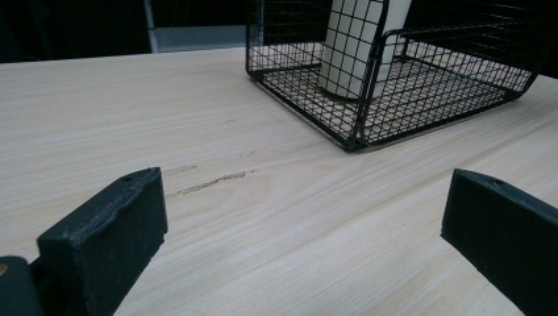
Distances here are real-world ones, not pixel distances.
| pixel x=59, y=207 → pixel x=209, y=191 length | 93 mm |
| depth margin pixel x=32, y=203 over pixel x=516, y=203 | 121 mm |
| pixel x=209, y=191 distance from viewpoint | 200 mm |
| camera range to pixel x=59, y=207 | 179 mm |
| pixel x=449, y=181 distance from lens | 226 mm |
